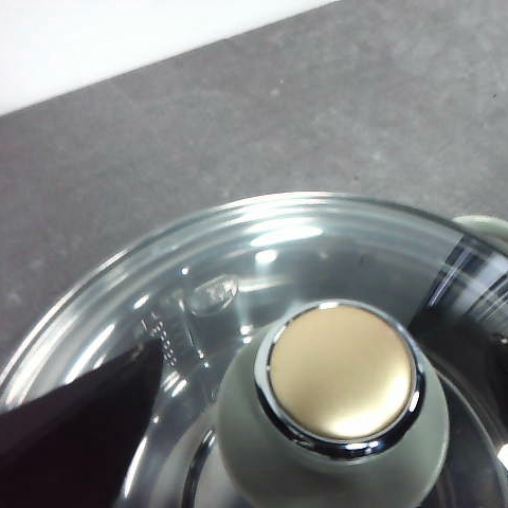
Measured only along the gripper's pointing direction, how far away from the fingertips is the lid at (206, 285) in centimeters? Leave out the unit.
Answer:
9.8
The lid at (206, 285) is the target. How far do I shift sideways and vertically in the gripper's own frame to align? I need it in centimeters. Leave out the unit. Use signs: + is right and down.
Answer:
-5.8, 2.4
